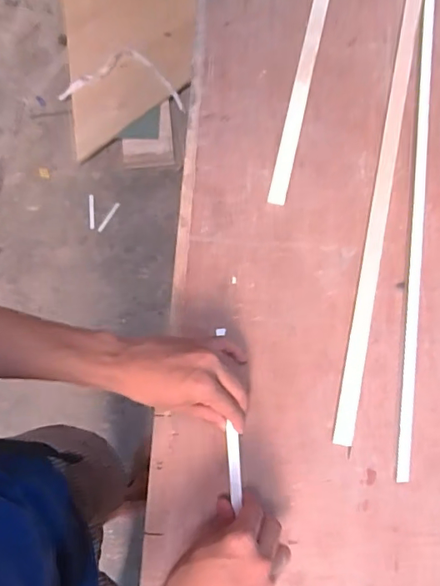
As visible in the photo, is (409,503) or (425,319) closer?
(409,503)

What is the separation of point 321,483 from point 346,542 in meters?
0.063

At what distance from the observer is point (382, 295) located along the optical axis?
1.801ft

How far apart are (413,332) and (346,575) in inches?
10.67

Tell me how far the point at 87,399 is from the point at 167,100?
991 mm

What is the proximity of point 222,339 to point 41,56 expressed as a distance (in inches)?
66.89

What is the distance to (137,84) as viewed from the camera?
1.719m

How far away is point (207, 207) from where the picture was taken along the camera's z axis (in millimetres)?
597

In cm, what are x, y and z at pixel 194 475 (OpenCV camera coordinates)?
(-2.6, 19.2, 48.1)

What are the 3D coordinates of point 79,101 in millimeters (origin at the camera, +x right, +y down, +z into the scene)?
(-446, -589, 1714)

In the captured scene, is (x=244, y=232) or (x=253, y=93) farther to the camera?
(x=253, y=93)

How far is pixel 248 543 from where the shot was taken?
0.365 meters

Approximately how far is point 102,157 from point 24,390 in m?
0.770

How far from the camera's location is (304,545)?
0.457m

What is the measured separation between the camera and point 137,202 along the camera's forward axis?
1.612 metres

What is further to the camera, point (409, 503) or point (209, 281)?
point (209, 281)

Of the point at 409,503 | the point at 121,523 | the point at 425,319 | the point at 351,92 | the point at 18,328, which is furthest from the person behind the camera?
the point at 121,523

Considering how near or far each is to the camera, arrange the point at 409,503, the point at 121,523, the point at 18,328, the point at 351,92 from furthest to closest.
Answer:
1. the point at 121,523
2. the point at 351,92
3. the point at 409,503
4. the point at 18,328

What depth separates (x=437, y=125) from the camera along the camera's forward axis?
25.19 inches

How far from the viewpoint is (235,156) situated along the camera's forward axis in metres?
0.625

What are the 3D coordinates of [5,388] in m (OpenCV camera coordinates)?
(-0.609, 0.285, 1.379)

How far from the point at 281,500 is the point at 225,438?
0.293ft

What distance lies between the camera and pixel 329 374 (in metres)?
0.522
